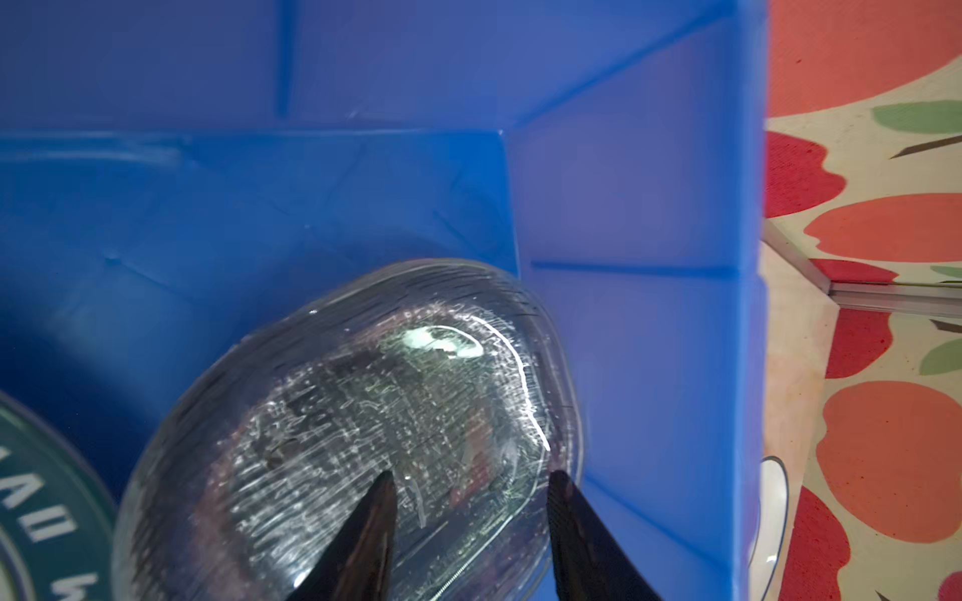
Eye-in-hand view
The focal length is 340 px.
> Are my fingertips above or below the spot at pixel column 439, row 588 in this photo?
In the photo, the fingertips are above the spot at pixel column 439, row 588.
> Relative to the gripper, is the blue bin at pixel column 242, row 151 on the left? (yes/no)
Yes
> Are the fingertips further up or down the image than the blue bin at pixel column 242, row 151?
The fingertips are further down in the image.
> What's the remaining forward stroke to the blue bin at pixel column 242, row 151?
The blue bin at pixel column 242, row 151: 53 millimeters.
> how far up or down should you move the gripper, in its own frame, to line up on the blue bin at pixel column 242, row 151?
It's 78 millimeters up.
